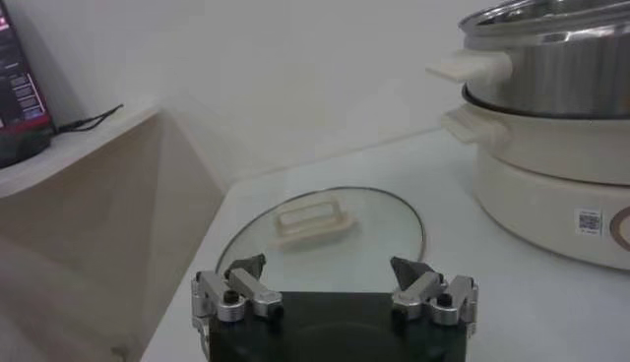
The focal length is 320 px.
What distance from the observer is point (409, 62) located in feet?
1.939

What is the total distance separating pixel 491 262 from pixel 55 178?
84.8 cm

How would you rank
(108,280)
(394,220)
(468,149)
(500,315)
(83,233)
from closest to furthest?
(500,315)
(394,220)
(468,149)
(83,233)
(108,280)

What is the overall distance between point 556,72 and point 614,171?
0.281 ft

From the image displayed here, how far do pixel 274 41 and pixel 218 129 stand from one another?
8.16 inches

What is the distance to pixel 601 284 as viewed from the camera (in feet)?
0.905

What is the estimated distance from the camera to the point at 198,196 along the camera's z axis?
73.3 centimetres

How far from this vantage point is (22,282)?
851 millimetres

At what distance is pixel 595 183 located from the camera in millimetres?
253

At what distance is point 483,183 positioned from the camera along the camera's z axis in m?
0.375

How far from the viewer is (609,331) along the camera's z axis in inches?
9.61

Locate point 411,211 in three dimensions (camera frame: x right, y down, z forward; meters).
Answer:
(0.129, 0.040, 0.436)

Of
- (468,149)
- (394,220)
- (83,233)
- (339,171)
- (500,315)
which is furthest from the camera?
(83,233)

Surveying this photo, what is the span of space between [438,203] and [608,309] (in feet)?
0.683

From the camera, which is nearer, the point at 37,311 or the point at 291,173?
the point at 291,173

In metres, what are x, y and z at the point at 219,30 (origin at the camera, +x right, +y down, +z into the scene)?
(-0.175, -0.271, 0.577)

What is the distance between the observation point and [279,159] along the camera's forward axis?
0.689 m

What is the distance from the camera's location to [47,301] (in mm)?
881

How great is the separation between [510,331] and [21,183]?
0.513m

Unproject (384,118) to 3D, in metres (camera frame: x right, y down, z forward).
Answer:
(0.134, -0.126, 0.641)

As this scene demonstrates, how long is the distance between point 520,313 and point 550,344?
31mm

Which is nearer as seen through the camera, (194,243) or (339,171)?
(339,171)

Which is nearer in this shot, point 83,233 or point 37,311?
point 83,233
